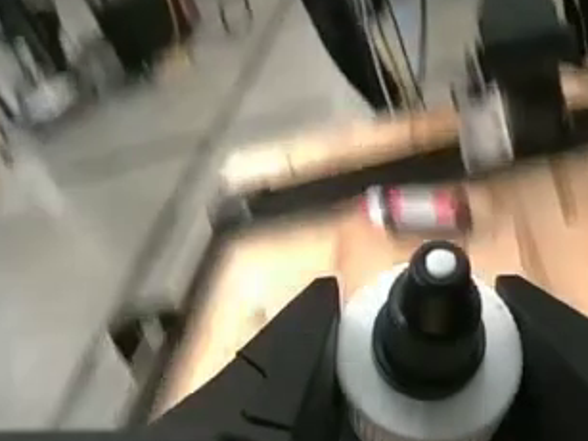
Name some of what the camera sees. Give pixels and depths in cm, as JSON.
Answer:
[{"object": "bottle", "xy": [431, 349], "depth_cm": 7.5}]

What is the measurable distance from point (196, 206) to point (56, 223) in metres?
0.83

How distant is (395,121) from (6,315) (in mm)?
2277

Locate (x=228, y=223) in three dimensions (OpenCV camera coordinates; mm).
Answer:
(-71, 2, 714)

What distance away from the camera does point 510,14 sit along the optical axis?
51.2 centimetres

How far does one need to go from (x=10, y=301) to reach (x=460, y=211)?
2511 mm

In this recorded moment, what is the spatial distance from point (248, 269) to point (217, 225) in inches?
3.35

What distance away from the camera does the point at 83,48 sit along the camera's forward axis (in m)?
4.38

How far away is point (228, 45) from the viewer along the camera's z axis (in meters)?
4.26

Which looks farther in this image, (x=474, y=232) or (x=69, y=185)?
(x=69, y=185)

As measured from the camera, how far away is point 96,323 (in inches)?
90.10

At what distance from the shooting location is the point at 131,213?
9.453 ft

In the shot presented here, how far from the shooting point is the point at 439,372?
3.00 inches

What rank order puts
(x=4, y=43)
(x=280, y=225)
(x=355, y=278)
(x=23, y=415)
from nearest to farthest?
(x=355, y=278) < (x=280, y=225) < (x=23, y=415) < (x=4, y=43)

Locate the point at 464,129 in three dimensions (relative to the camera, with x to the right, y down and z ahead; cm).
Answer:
(18.7, -10.0, 66.0)

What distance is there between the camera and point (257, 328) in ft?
1.89

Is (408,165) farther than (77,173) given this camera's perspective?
No

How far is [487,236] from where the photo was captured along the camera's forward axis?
0.54 m
